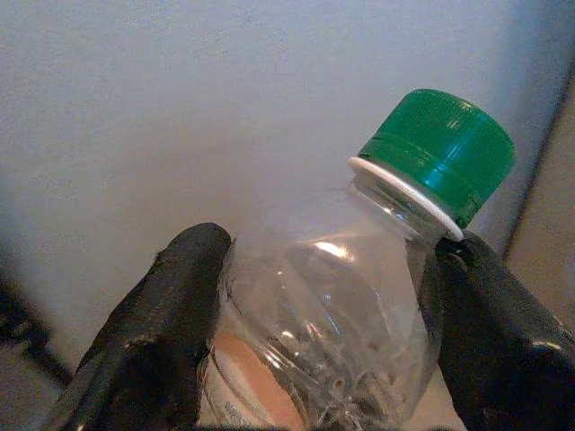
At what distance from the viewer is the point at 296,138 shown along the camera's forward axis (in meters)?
0.428

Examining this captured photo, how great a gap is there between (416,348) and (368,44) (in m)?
0.367

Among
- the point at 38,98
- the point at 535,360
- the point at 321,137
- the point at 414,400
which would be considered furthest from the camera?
the point at 321,137

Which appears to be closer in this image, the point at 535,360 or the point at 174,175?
the point at 535,360

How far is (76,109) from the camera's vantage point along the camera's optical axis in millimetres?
355

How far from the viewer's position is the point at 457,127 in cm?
6.8

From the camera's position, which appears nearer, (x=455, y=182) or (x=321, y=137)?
(x=455, y=182)

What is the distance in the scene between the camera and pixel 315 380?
0.240ft

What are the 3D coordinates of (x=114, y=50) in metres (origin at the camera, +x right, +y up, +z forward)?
(-0.160, 0.149, 0.332)

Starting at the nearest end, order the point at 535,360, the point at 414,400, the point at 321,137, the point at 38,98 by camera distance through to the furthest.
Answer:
1. the point at 535,360
2. the point at 414,400
3. the point at 38,98
4. the point at 321,137

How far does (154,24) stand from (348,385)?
13.85 inches

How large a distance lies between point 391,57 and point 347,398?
15.38 inches

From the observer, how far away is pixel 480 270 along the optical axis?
0.071 meters

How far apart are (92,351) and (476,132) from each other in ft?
0.254

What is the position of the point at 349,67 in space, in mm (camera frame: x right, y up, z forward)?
(63, 156, 389)

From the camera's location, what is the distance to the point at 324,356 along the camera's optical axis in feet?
0.244

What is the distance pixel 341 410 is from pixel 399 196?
4.4 centimetres

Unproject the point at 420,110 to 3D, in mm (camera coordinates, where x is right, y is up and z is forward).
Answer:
(25, 20, 72)

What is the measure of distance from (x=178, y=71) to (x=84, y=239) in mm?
240

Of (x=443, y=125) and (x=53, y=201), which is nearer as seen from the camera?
(x=443, y=125)

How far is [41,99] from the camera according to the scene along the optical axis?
0.342 m

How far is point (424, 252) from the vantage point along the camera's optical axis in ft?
0.255

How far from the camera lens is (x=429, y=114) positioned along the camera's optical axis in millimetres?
70
